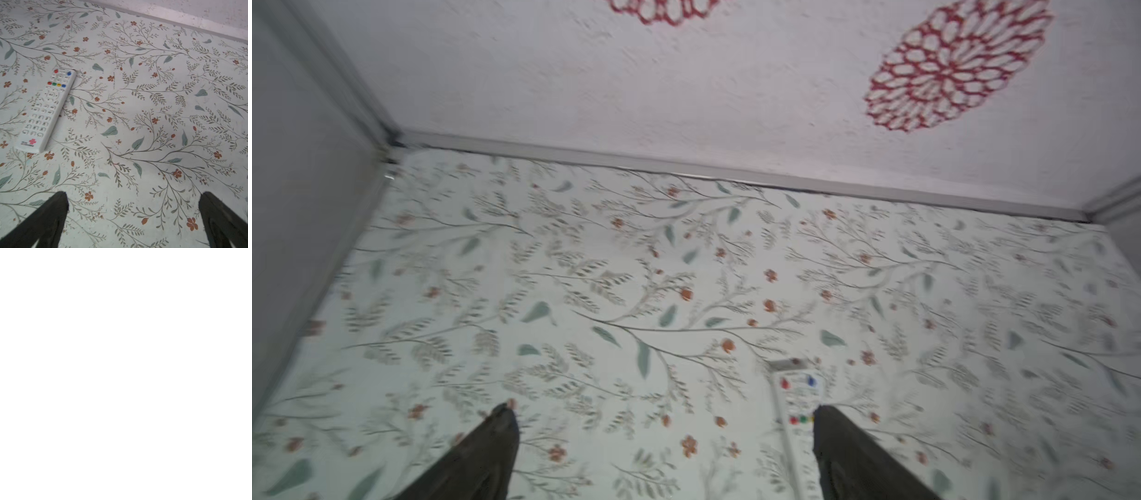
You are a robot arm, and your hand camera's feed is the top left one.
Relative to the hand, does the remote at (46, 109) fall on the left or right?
left
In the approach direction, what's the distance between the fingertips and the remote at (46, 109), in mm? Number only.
199
